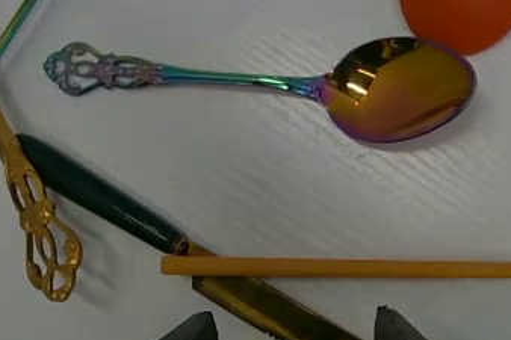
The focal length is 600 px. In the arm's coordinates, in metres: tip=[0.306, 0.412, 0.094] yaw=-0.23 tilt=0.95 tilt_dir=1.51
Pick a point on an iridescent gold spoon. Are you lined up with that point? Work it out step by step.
Iridescent gold spoon: pixel (396, 88)
Spot straight below the gripper: (342, 310)
Gap right in the picture ≈ 0.023 m
Gap up in the picture ≈ 0.069 m
Picture right, in the arm's axes = (cos(yaw), sin(yaw)) = (cos(-0.23), sin(-0.23)) = (0.974, -0.228)
Picture up, in the arm's axes = (-sin(yaw), cos(yaw)) = (0.228, 0.974)
Move = gap right × picture right + gap up × picture up = 0.023 × (0.974, -0.228) + 0.069 × (0.228, 0.974) = (0.038, 0.062) m
New position = tip + move = (0.306, 0.412) + (0.038, 0.062) = (0.344, 0.474) m
Distance to move = √(0.038² + 0.062²) = 0.073 m
Lined up (within 0.02 m)? 0.073 ≥ 0.02, so no
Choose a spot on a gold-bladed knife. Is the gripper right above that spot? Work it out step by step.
Gold-bladed knife: pixel (283, 315)
Spot straight below the gripper: (342, 310)
Gap right in the picture ≈ -0.020 m
Gap up in the picture ≈ -0.002 m
Picture right, in the arm's axes = (cos(yaw), sin(yaw)) = (cos(-0.23), sin(-0.23)) = (0.974, -0.228)
Picture up, in the arm's axes = (-sin(yaw), cos(yaw)) = (0.228, 0.974)
Move = gap right × picture right + gap up × picture up = -0.020 × (0.974, -0.228) + (-0.002) × (0.228, 0.974) = (-0.020, 0.003) m
New position = tip + move = (0.306, 0.412) + (-0.020, 0.003) = (0.286, 0.415) m
Distance to move = √((-0.020)² + 0.003²) = 0.02022 m
Lined up (within 0.02 m)? 0.02022 ≥ 0.02, so no
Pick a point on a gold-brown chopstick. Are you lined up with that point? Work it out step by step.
Gold-brown chopstick: pixel (449, 269)
Spot straight below the gripper: (342, 310)
Gap right in the picture ≈ 0.037 m
Gap up in the picture ≈ 0.014 m
Picture right, in the arm's axes = (cos(yaw), sin(yaw)) = (cos(-0.23), sin(-0.23)) = (0.974, -0.228)
Picture up, in the arm's axes = (-sin(yaw), cos(yaw)) = (0.228, 0.974)
Move = gap right × picture right + gap up × picture up = 0.037 × (0.974, -0.228) + 0.014 × (0.228, 0.974) = (0.039, 0.005) m
New position = tip + move = (0.306, 0.412) + (0.039, 0.005) = (0.345, 0.417) m
Distance to move = √(0.039² + 0.005²) = 0.039 m
Lined up (within 0.02 m)? 0.039 ≥ 0.02, so no
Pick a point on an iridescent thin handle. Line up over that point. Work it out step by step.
Iridescent thin handle: pixel (18, 18)
Spot straight below the gripper: (342, 310)
Gap right in the picture ≈ -0.128 m
Gap up in the picture ≈ 0.116 m
Picture right, in the arm's axes = (cos(yaw), sin(yaw)) = (cos(-0.23), sin(-0.23)) = (0.974, -0.228)
Picture up, in the arm's axes = (-sin(yaw), cos(yaw)) = (0.228, 0.974)
Move = gap right × picture right + gap up × picture up = -0.128 × (0.974, -0.228) + 0.116 × (0.228, 0.974) = (-0.098, 0.142) m
New position = tip + move = (0.306, 0.412) + (-0.098, 0.142) = (0.208, 0.554) m
Distance to move = √((-0.098)² + 0.142²) = 0.173 m
Lined up to begin with (within 0.02 m)? 0.173 ≥ 0.02, so no
